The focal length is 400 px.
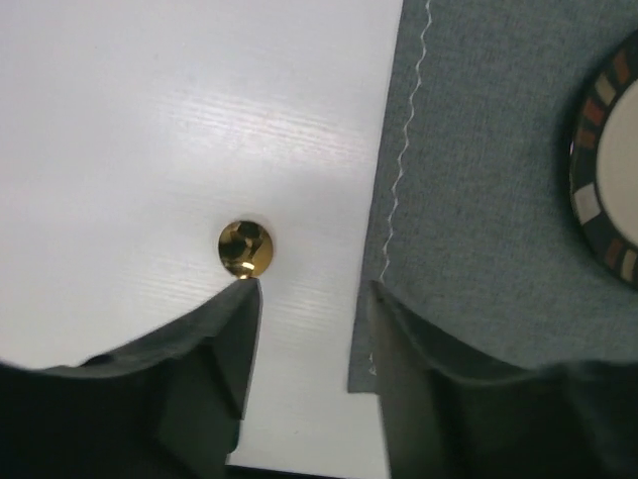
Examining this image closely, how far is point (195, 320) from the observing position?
0.326ft

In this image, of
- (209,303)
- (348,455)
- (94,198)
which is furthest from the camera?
(348,455)

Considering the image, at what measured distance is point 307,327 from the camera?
1.024 feet

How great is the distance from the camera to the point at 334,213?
30.2 cm

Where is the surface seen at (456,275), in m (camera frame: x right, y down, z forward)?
(0.111, 0.029, 0.317)

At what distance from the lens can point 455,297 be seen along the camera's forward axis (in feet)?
1.046

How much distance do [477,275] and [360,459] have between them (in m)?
0.184

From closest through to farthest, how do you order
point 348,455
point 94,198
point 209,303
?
1. point 209,303
2. point 94,198
3. point 348,455

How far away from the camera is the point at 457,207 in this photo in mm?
310

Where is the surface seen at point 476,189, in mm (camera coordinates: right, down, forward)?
(124, -39, 309)

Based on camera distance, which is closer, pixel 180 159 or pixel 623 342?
pixel 180 159

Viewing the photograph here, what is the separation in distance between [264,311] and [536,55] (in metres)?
0.288

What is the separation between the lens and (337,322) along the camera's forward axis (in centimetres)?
31.4

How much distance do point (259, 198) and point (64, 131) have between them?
0.144m

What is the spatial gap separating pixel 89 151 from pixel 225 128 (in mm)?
98

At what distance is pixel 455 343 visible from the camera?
88 millimetres

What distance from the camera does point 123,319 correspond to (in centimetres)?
29.9

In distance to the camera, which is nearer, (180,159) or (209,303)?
(209,303)

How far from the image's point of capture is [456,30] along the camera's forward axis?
0.955ft

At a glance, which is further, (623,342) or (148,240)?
(623,342)

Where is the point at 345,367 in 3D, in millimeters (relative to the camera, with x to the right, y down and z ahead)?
(22, 104, 320)

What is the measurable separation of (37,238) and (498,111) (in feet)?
1.170

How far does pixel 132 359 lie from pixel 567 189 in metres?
0.344
